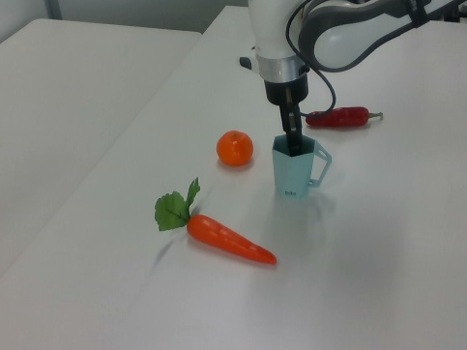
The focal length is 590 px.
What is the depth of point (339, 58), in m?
0.837
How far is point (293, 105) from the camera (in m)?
1.017
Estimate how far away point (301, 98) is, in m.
1.014
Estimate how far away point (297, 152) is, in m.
1.093
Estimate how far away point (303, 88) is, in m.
1.005
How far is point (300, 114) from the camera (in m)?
1.049
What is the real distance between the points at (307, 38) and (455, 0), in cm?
20.0
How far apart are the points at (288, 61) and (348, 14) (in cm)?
15.6
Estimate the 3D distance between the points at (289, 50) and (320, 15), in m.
0.118
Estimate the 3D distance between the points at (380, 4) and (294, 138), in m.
0.301
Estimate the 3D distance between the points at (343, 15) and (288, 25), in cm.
11.6
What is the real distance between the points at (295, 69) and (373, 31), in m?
0.171
